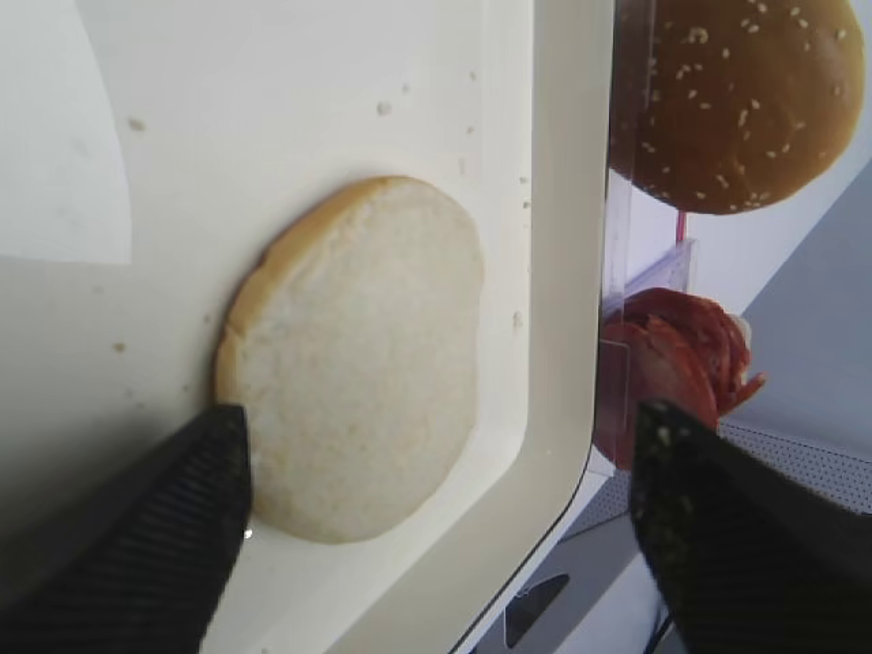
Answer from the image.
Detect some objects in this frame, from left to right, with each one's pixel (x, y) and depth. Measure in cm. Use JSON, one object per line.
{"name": "white paper", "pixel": [64, 196], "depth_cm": 10.8}
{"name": "white tray", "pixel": [233, 119], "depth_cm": 13.1}
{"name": "red meat slice", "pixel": [662, 364], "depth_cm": 25.0}
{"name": "red meat slice", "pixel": [717, 341], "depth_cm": 27.6}
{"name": "sesame burger bun", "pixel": [721, 106], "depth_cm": 21.8}
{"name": "white paper", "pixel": [739, 255], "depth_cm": 52.1}

